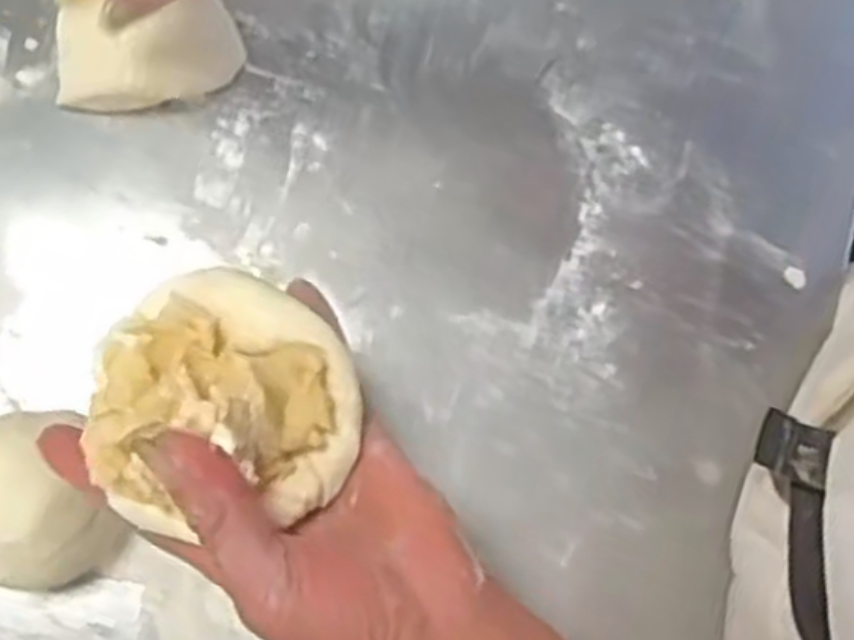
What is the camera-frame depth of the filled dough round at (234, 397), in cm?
37.4
